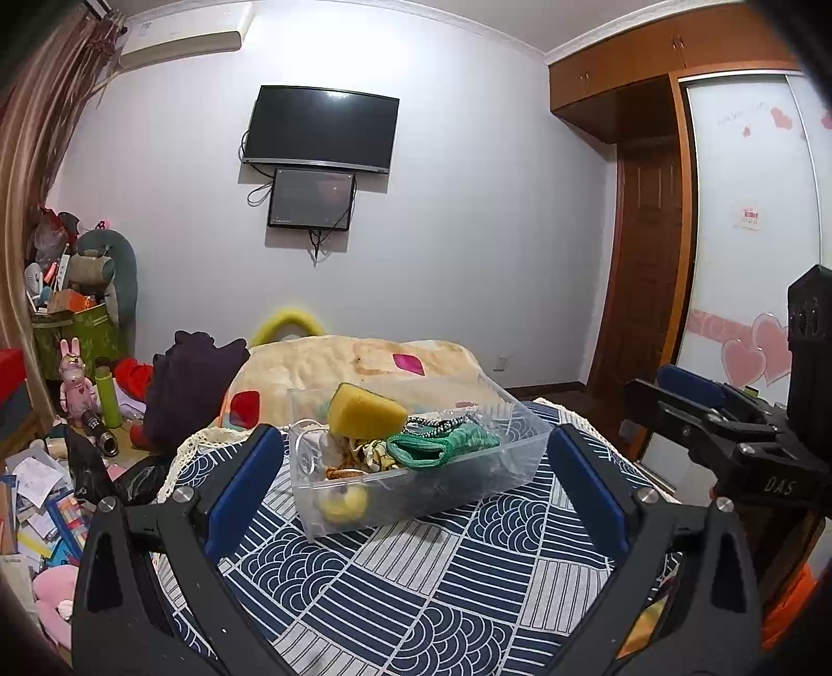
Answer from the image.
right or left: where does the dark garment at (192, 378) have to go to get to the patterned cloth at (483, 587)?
right

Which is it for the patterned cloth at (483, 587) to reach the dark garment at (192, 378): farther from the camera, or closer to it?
farther

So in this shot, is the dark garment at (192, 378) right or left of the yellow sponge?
left

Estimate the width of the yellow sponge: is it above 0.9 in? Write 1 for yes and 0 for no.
1

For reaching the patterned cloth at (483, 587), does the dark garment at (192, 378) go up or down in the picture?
down

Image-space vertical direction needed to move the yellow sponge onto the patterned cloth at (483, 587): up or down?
down

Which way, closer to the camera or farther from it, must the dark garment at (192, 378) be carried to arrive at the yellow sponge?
closer

